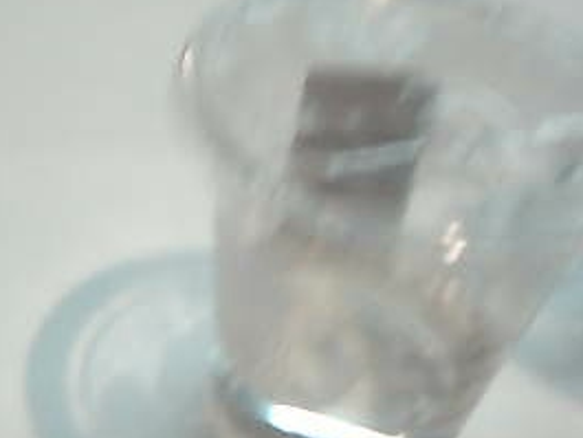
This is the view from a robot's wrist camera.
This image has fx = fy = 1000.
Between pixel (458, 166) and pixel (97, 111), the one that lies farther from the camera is pixel (97, 111).
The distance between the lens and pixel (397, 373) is 21cm.
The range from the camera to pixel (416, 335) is 20cm.
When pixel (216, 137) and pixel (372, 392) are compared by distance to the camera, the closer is pixel (216, 137).
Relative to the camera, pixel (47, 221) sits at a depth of 32cm.
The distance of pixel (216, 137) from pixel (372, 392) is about 7cm.
